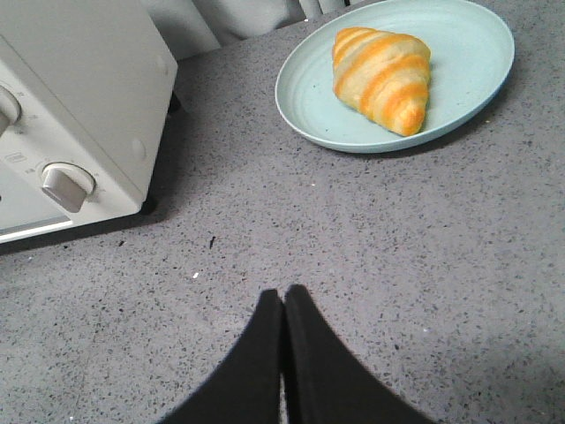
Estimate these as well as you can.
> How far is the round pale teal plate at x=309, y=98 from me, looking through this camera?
That's 42.4 centimetres.
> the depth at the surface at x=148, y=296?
I'd estimate 33.8 centimetres.
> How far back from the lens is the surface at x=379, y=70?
The surface at x=379, y=70 sits about 35.0 centimetres away.
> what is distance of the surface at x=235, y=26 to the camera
Maybe 55.8 centimetres.
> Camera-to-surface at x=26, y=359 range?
The surface at x=26, y=359 sits about 33.4 centimetres away.
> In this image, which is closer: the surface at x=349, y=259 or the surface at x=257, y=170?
The surface at x=349, y=259 is closest.
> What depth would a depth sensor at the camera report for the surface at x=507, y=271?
Approximately 26.6 centimetres.
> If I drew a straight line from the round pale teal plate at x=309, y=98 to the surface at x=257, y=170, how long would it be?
Around 9.5 centimetres, point to point.
